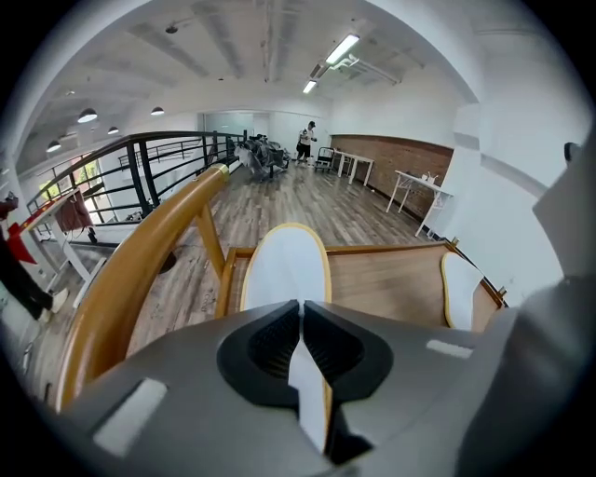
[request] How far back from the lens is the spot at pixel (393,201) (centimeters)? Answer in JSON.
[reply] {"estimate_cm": 275.7}
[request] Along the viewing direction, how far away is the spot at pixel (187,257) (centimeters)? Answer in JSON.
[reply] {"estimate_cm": 97.3}
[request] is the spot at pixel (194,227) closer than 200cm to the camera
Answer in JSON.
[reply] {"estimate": true}
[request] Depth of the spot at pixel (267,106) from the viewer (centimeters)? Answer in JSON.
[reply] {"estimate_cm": 418.9}
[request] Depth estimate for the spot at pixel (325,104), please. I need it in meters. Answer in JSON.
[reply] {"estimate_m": 4.368}
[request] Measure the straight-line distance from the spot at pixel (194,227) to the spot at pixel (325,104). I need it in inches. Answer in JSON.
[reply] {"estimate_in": 249.1}
